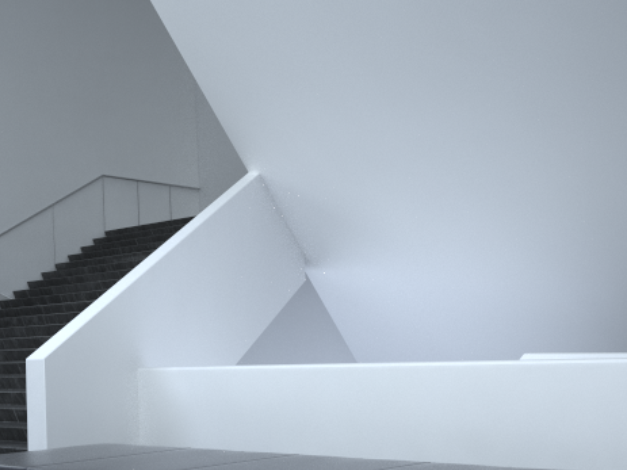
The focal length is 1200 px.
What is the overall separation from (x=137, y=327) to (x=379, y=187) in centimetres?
381

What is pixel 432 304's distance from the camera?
17390 mm

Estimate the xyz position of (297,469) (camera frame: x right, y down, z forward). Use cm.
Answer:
(-10, 141, 731)

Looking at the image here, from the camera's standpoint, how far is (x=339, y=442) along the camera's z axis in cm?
1118

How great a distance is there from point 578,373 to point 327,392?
2709 mm

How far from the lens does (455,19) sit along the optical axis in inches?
461

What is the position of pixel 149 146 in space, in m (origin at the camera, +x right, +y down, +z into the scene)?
(-3.40, -1.83, 24.75)

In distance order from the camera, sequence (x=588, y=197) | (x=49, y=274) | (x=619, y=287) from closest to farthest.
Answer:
1. (x=588, y=197)
2. (x=619, y=287)
3. (x=49, y=274)

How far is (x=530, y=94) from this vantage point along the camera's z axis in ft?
39.4

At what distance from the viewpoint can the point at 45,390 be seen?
1164cm

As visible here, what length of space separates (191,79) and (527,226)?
1367 centimetres

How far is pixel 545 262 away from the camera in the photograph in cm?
1457

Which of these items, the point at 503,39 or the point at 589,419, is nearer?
the point at 589,419

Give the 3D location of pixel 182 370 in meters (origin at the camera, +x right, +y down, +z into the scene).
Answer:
(-1.41, 1.45, 12.84)

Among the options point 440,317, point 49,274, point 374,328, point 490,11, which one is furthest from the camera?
point 49,274

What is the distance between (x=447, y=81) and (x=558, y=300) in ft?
12.5

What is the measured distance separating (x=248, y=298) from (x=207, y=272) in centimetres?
131

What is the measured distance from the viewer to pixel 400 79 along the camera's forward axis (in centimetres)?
1311

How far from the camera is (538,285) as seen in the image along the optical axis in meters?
15.1

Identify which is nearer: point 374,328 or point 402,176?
point 402,176

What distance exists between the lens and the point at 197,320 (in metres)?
14.9

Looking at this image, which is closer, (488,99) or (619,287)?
(488,99)

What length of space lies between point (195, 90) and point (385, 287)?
33.2ft
